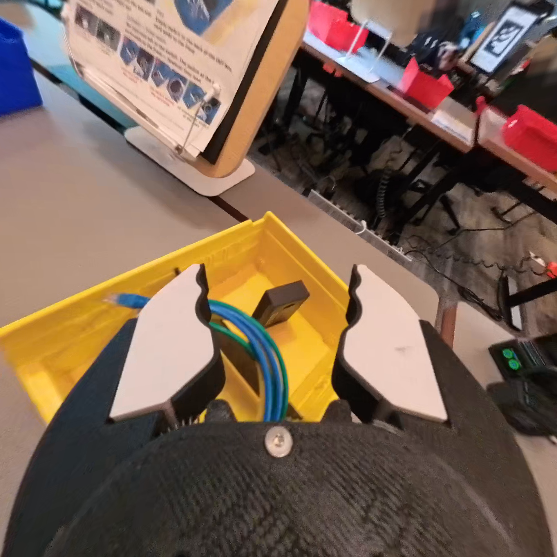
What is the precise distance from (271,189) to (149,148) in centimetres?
24.9

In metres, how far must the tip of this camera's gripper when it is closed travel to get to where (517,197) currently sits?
1.628

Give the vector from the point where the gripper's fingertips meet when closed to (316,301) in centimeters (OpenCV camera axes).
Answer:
(5.4, 4.1, 18.6)

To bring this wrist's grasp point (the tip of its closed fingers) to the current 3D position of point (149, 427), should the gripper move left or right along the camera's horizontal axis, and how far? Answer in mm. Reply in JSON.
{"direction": "left", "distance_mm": 31}

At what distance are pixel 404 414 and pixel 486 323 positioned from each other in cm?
56.9

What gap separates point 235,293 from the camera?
0.350 metres

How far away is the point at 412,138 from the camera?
124.7cm

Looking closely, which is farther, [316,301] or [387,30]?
[387,30]

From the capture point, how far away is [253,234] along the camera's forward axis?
326 mm

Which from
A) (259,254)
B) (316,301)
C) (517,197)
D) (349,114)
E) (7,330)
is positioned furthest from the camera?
(349,114)

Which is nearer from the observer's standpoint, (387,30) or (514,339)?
(514,339)

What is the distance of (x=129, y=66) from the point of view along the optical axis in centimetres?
32.5

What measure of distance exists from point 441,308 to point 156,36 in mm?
1803

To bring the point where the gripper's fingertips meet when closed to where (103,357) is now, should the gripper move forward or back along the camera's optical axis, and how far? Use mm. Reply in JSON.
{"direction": "back", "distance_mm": 72}

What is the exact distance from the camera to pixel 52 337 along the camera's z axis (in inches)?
7.80

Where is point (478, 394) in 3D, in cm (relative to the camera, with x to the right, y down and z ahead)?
(5.4, 3.1, 6.3)

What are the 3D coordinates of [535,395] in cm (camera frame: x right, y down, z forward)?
(37.0, 16.9, 33.6)

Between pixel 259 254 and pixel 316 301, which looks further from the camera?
pixel 259 254

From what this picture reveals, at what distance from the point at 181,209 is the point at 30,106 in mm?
329

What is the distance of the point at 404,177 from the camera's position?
174.1cm

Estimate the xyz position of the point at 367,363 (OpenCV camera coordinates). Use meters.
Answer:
(0.027, 0.026, 0.071)

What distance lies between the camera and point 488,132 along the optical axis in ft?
3.816

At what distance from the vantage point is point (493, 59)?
1.525 metres

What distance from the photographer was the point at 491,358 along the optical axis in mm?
423

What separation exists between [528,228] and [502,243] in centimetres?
85.4

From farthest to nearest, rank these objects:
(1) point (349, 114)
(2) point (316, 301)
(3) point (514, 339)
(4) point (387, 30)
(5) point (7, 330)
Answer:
(1) point (349, 114)
(4) point (387, 30)
(3) point (514, 339)
(2) point (316, 301)
(5) point (7, 330)

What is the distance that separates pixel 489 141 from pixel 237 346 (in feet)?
4.870
